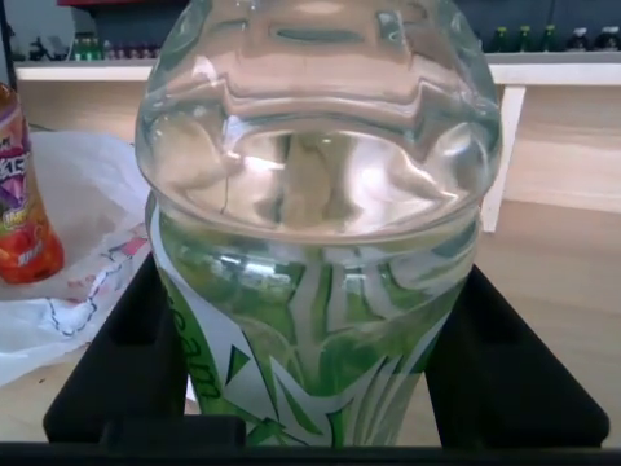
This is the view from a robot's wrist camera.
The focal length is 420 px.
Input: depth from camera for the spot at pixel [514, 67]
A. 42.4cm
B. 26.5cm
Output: A.
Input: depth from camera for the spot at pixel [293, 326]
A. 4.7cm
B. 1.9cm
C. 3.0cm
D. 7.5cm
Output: D.
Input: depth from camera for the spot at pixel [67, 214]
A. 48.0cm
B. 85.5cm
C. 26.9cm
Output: A.
